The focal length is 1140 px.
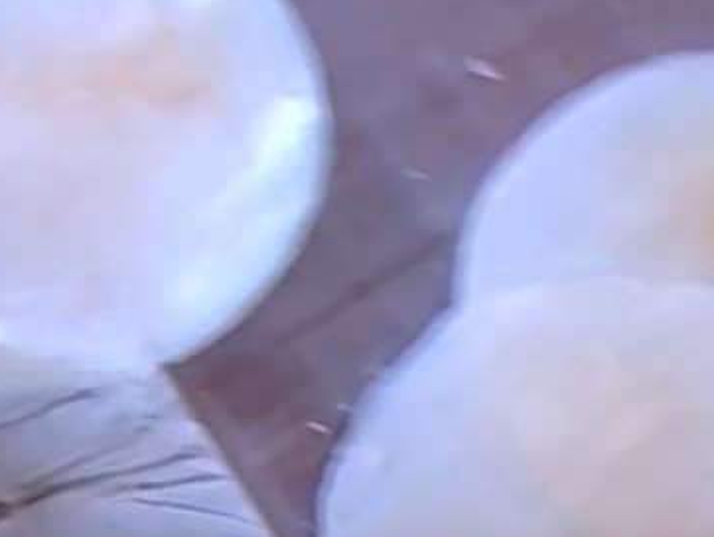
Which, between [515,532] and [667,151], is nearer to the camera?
[515,532]

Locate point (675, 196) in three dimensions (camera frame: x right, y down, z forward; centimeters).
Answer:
(22.2, -5.0, 80.6)

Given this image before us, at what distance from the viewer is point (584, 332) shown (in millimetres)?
755

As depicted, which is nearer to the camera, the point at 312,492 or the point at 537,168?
the point at 312,492

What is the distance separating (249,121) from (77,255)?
153mm

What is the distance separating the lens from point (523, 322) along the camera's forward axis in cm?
76.2

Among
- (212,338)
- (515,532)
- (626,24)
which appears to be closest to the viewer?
(515,532)

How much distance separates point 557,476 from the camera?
2.298 ft

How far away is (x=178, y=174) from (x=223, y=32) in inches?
5.26

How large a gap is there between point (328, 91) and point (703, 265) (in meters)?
0.287

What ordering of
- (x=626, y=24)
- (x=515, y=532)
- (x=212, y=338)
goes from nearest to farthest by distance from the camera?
(x=515, y=532)
(x=212, y=338)
(x=626, y=24)

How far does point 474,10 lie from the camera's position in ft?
2.850

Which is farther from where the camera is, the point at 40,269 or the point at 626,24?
the point at 626,24

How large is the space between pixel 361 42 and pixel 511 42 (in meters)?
0.111

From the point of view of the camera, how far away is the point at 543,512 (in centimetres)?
69.0

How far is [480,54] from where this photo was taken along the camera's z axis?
85.1 centimetres

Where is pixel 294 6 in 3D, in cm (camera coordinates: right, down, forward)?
(-4.7, -19.6, 86.7)

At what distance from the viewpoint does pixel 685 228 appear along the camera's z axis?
792 mm

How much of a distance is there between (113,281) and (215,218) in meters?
0.080

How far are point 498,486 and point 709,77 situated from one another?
0.349 meters

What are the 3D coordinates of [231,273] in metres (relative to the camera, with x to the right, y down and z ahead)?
(-0.084, 0.003, 0.759)

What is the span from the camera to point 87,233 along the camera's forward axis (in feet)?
2.481

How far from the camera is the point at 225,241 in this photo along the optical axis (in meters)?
0.763
